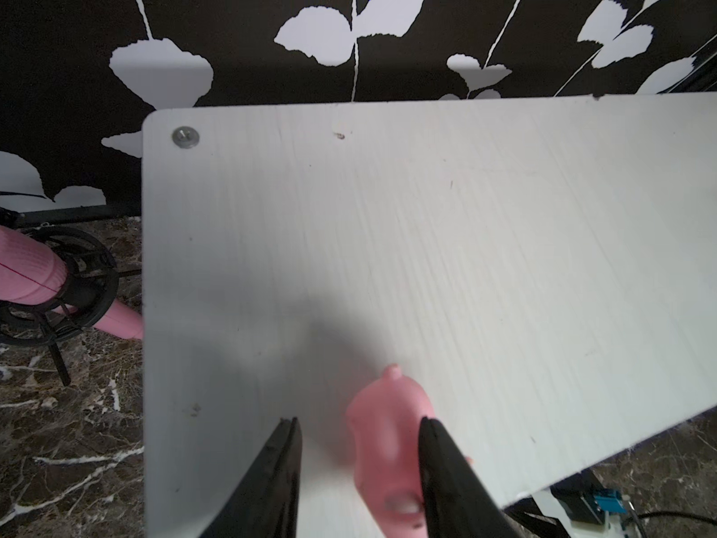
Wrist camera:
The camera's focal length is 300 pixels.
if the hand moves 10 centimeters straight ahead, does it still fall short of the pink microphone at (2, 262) yep
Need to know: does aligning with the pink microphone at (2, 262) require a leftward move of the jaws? yep
